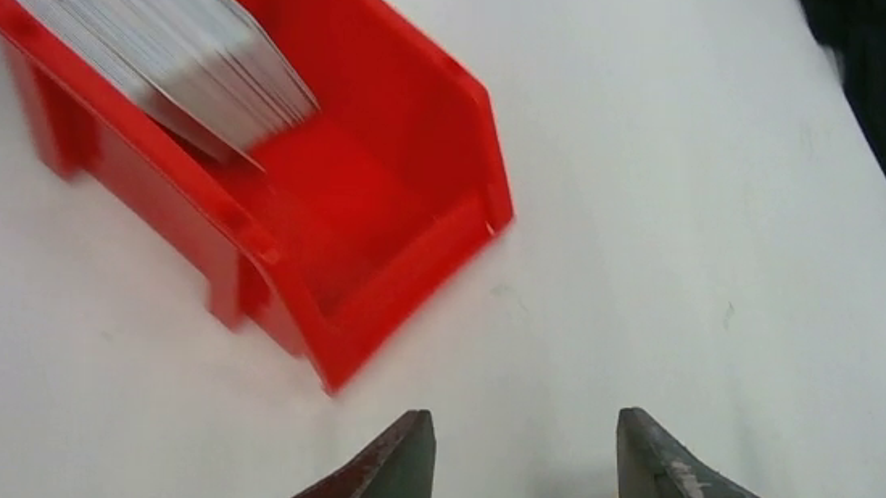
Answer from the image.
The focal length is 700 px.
(1) Distance the end effector must still advance to draw even with the thin grey-white credit cards at (169, 39)? Tell me briefly.
Solution: Around 14.7 cm forward.
(2) How far is the thin grey-white credit cards at (169, 39) laterally from where the fingertips are? Tell me briefly.
Solution: Estimate: 12.0 cm to the left.
